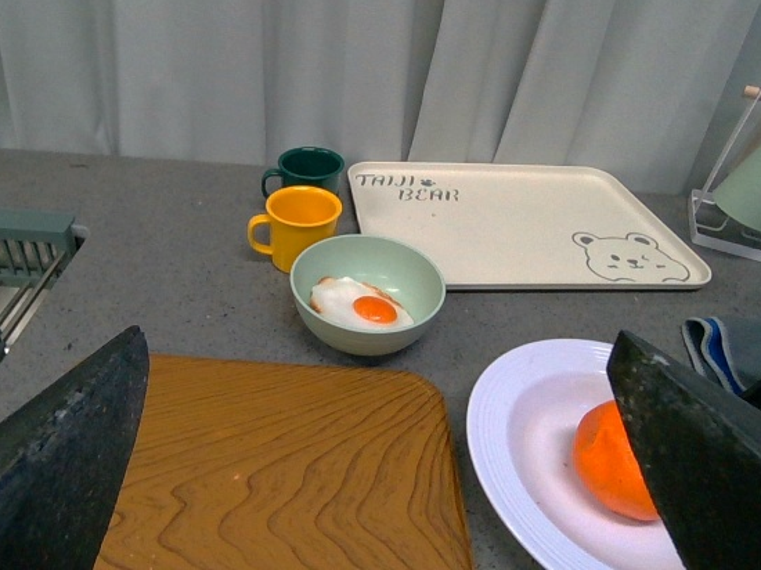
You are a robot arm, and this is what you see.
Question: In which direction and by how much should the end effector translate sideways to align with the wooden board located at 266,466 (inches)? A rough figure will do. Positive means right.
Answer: -2

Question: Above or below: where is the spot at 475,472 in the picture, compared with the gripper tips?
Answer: below

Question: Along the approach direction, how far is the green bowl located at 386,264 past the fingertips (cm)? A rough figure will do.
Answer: 37

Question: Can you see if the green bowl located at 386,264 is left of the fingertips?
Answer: nope

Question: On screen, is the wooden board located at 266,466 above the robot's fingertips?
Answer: nope

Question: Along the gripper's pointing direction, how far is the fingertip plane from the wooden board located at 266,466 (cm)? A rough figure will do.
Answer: 17

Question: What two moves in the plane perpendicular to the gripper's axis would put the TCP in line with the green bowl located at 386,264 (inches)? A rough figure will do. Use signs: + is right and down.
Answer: [2, 9]

